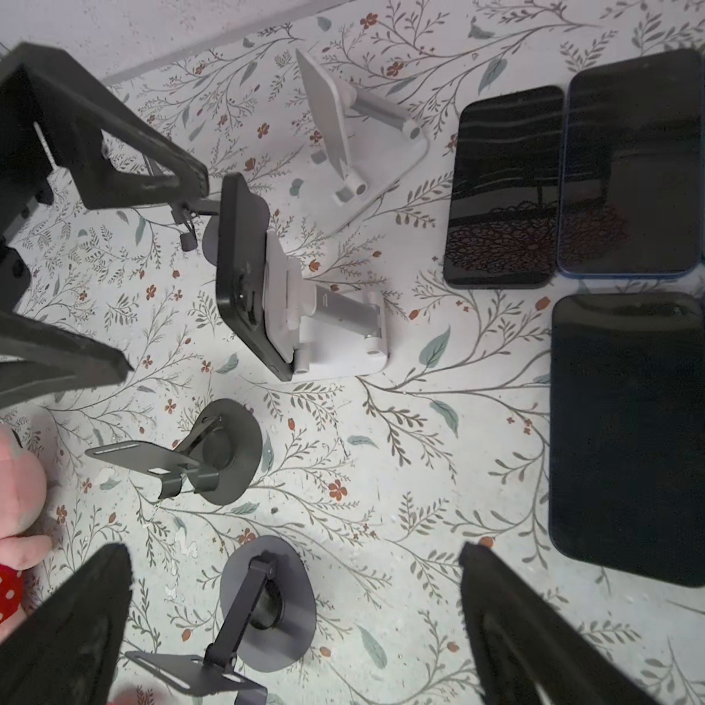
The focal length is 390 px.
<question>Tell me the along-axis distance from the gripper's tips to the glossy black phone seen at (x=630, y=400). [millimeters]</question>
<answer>125 millimetres</answer>
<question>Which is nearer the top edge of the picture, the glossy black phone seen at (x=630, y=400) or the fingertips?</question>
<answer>the glossy black phone seen at (x=630, y=400)</answer>
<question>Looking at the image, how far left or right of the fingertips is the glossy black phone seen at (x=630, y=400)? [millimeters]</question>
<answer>right: 195 millimetres</answer>
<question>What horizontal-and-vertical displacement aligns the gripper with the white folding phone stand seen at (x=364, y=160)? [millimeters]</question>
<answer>right: 66 millimetres / up: 65 millimetres</answer>
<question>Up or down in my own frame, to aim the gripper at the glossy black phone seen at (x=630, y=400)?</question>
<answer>down</answer>
